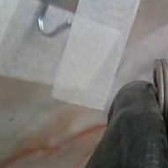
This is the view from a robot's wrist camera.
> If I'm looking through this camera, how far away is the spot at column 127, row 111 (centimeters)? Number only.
7.3
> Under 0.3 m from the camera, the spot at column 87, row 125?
Yes
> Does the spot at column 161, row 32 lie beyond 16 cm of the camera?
Yes
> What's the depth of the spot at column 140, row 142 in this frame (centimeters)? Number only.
6.3
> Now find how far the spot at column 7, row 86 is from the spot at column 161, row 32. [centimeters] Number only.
9.7
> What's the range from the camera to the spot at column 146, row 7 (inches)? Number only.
7.4
